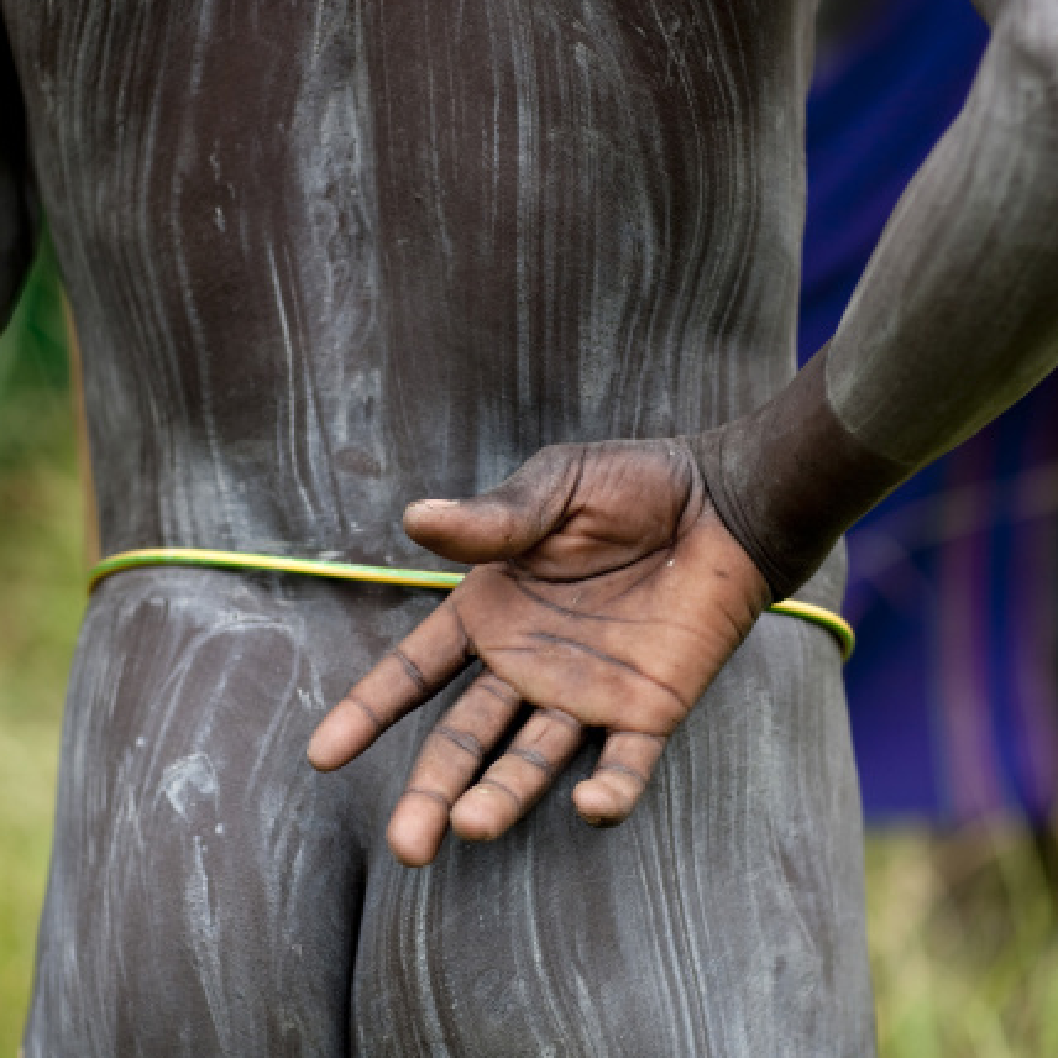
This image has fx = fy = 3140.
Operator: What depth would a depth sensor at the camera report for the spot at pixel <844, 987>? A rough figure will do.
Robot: approx. 1.3 m
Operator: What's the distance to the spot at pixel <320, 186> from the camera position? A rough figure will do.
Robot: approx. 1.2 m
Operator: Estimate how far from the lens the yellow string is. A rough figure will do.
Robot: approx. 1.2 m
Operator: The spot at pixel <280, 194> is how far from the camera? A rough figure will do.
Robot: approx. 1.2 m
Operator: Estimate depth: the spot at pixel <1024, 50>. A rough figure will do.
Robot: approx. 1.1 m
